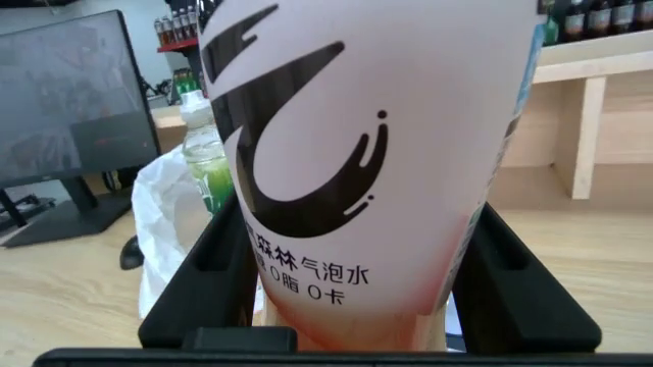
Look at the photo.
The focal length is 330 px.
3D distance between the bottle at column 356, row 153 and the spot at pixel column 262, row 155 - 1.8cm
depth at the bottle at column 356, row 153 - 5.7cm
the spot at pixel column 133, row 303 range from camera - 42.9cm
